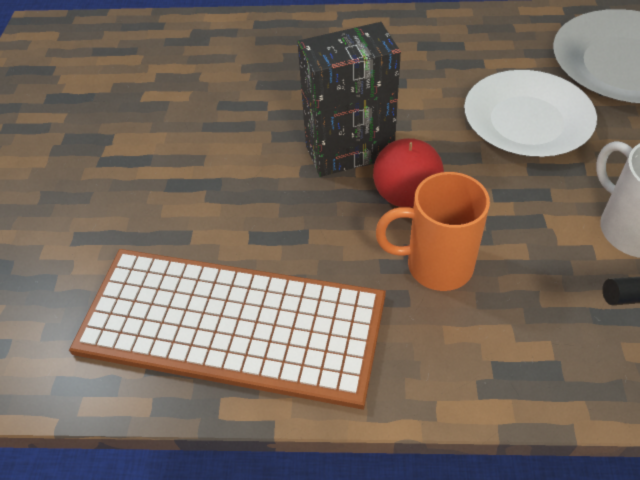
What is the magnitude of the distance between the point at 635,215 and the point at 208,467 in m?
0.94

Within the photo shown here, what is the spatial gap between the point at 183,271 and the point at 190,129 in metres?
0.24

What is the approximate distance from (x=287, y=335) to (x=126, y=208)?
0.28m

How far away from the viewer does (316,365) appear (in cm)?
64.0

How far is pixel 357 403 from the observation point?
619mm

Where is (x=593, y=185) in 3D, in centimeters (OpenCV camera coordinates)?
(32.4, -6.5, 78.8)

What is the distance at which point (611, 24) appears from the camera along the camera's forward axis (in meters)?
0.96

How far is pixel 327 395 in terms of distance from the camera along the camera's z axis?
624 millimetres

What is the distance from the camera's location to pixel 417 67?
3.075ft

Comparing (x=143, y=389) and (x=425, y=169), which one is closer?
(x=143, y=389)

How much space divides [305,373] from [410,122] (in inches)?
15.29

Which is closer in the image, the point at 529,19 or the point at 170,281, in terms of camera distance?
the point at 170,281

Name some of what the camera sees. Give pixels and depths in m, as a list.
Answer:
- mug (622, 200): 0.692 m

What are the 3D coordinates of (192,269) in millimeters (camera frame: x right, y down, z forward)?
(-137, 32, 717)

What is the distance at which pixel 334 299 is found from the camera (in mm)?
685

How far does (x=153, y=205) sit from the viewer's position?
799 millimetres

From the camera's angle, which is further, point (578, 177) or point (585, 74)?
point (585, 74)

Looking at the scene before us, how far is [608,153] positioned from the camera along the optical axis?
2.394 ft
